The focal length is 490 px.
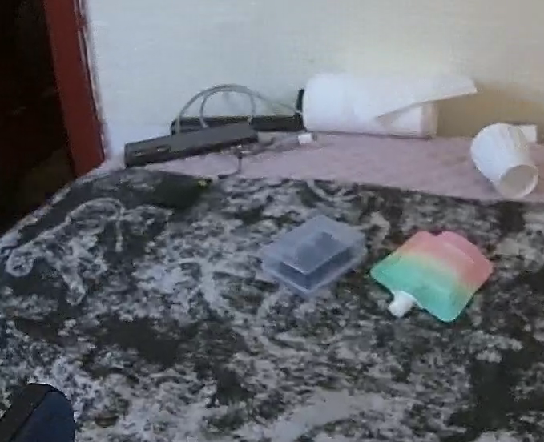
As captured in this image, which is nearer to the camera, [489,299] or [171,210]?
[489,299]

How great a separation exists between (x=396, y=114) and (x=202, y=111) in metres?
0.322

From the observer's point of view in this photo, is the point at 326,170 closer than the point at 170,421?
No

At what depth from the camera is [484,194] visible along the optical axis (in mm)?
527

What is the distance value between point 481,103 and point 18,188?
1703 mm

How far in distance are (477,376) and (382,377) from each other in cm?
6.0

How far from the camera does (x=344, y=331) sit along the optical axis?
1.282 feet

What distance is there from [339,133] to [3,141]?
1.560 m

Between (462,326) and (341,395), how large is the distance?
4.14 inches

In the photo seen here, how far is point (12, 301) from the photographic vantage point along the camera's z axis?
453 mm

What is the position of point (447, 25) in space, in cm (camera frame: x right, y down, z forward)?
(22.1, -25.1, 68.4)

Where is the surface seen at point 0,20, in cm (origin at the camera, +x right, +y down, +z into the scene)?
(-92.4, -66.0, 170.3)

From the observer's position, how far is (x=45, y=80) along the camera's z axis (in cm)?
194.5

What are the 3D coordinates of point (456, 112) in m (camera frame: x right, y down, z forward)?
(0.245, -0.145, 0.735)

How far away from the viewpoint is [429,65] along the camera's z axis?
0.719 meters

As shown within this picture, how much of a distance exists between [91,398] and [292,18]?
23.04 inches

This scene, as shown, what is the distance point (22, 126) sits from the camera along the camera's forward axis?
1919 mm

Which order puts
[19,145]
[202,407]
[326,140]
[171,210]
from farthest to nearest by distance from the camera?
1. [19,145]
2. [326,140]
3. [171,210]
4. [202,407]

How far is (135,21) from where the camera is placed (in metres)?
0.854

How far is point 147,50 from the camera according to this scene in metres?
0.872

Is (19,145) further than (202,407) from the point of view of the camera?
Yes

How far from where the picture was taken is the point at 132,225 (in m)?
0.552

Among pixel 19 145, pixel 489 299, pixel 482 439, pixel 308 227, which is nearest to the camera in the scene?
pixel 482 439
